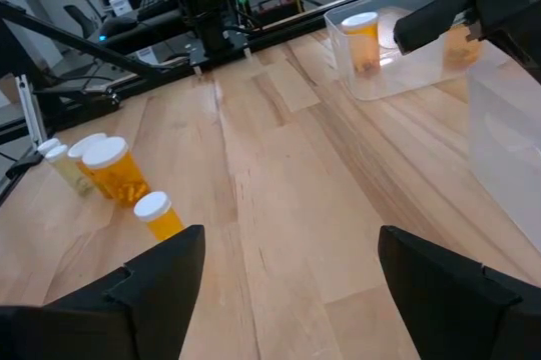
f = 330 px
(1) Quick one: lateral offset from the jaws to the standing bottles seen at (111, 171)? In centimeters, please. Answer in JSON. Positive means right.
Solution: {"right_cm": -16.9}
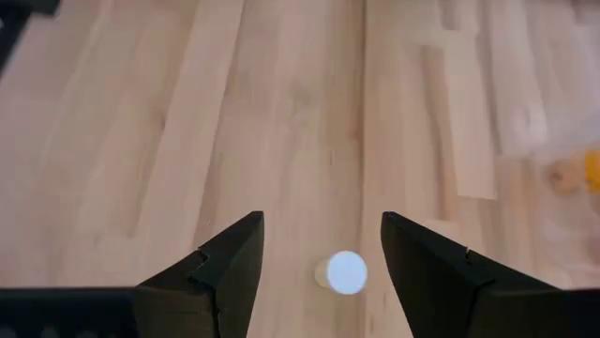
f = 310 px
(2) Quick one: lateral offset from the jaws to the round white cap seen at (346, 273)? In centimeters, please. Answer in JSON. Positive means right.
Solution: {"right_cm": 1.9}
